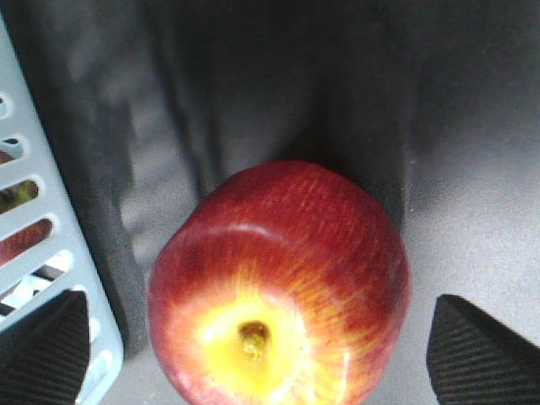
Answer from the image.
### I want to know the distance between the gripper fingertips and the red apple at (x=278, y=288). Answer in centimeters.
Roughly 1.2 centimeters.

